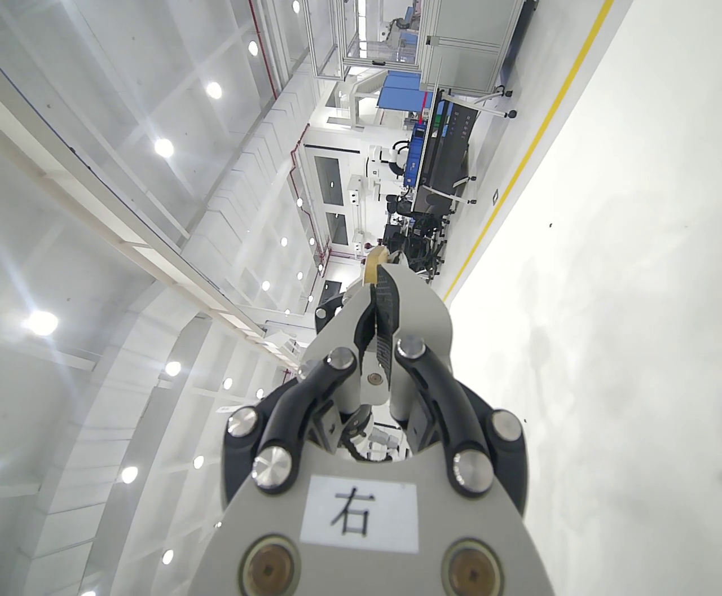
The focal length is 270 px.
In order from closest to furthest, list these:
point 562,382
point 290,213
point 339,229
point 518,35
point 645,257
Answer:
point 645,257
point 562,382
point 518,35
point 290,213
point 339,229

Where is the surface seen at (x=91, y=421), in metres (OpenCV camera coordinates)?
(-2.973, 1.540, 2.556)

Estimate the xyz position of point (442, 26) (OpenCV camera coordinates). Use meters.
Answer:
(0.669, -2.236, 2.295)

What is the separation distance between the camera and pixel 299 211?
6.967 metres

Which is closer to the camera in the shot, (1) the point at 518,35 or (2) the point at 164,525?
(1) the point at 518,35

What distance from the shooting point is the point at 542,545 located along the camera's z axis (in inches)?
8.81

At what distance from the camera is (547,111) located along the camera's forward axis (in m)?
1.717

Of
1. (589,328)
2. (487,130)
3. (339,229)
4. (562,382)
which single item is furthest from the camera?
(339,229)

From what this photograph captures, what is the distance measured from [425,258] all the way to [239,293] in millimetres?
3414

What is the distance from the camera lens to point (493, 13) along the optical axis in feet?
7.030

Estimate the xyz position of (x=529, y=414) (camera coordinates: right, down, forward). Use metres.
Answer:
(0.179, 0.149, 0.286)

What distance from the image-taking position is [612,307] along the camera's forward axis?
0.198m

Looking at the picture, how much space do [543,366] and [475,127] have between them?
416.4 centimetres

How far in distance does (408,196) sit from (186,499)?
618.5 cm

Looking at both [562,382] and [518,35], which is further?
[518,35]

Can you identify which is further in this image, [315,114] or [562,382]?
[315,114]

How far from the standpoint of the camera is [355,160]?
670.9 cm

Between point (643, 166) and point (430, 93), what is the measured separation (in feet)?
10.923

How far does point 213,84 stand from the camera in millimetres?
4147

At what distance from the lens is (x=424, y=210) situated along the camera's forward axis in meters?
4.256

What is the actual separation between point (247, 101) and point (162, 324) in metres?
4.308

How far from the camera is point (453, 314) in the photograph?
25.05 inches

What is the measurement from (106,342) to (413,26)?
479.5 centimetres
